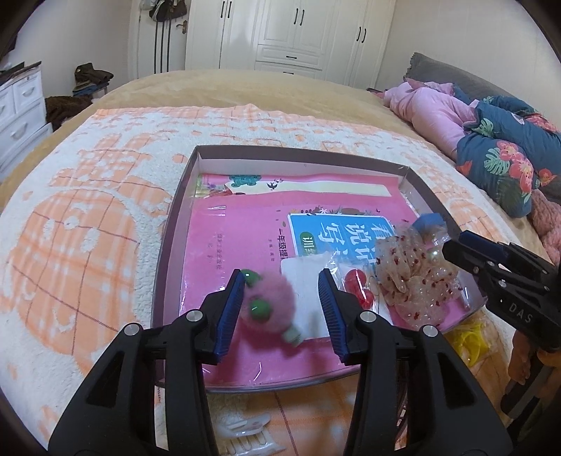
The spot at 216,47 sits 170 centimetres from the camera.
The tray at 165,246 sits 13 centimetres from the camera.
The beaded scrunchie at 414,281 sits 15 centimetres from the camera.
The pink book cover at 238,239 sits 18 centimetres from the camera.
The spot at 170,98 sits 49 centimetres from the camera.
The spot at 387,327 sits 7 centimetres from the camera.
